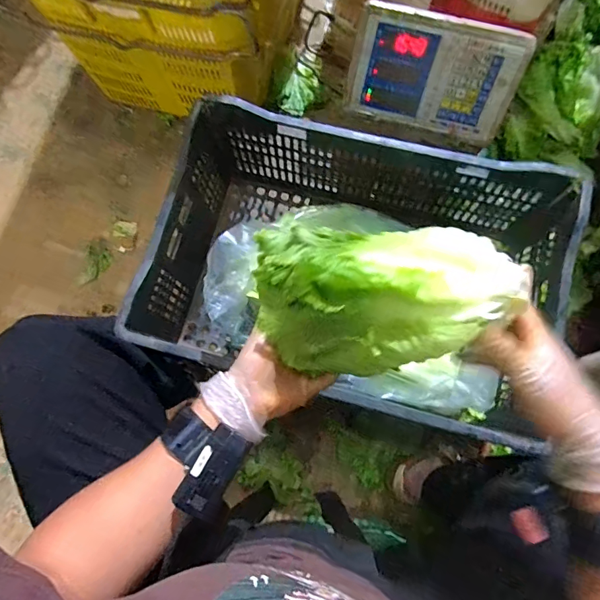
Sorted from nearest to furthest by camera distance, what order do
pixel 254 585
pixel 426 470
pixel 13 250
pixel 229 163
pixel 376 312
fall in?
pixel 254 585
pixel 376 312
pixel 426 470
pixel 229 163
pixel 13 250

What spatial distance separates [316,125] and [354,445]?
22.90 inches

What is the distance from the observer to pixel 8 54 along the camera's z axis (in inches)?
45.09

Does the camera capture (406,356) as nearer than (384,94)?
Yes

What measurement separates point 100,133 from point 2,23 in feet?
1.506

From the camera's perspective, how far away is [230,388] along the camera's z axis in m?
0.370

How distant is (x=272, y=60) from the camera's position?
2.992 ft

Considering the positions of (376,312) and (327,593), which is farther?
(376,312)

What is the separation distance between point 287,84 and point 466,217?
0.554 m

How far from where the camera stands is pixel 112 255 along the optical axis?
3.040ft

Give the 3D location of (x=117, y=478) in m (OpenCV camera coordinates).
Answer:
(-0.154, 0.150, 0.348)

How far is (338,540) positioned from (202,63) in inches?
32.43

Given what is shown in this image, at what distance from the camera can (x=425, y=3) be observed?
2.589 feet

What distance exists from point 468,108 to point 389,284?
45.5 centimetres

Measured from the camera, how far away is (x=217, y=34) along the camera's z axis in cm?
70.9

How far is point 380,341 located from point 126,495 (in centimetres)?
24.2

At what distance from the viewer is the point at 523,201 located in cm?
66.6

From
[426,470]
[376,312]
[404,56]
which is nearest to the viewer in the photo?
[376,312]

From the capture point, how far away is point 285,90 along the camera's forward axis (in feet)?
3.264

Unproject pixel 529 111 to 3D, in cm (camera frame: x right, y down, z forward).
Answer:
(47.9, -39.3, 86.3)

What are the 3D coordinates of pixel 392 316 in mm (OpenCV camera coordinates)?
(68, 12, 305)

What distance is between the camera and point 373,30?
1.915 feet

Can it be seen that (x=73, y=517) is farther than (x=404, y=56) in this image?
No
